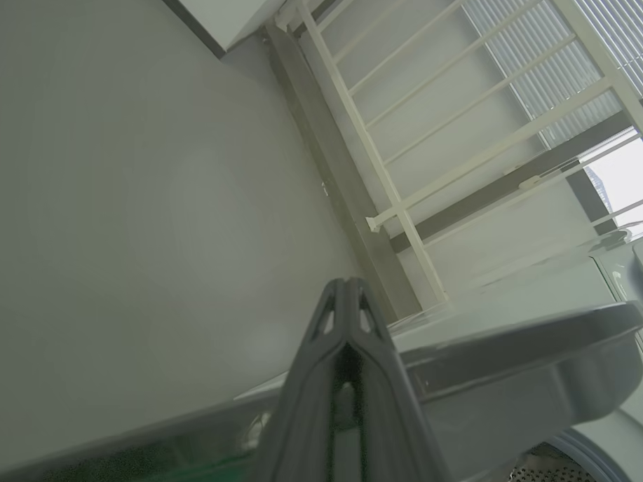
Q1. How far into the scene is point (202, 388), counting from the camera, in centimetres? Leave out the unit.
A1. 72.0

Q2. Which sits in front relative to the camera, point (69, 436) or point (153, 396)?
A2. point (69, 436)

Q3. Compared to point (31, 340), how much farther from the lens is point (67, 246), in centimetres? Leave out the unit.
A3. 9.1

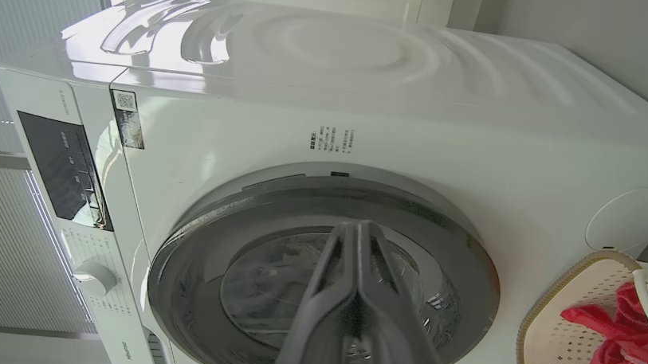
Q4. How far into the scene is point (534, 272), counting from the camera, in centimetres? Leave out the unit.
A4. 52.7

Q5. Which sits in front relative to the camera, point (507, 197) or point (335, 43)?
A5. point (507, 197)

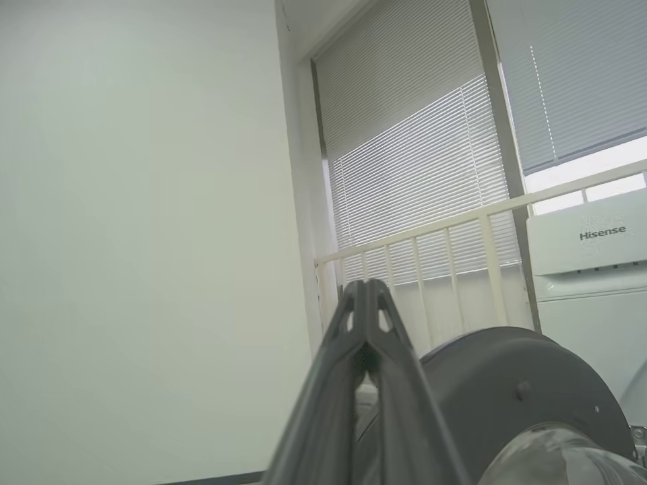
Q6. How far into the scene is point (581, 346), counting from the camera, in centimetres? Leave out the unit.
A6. 39.9

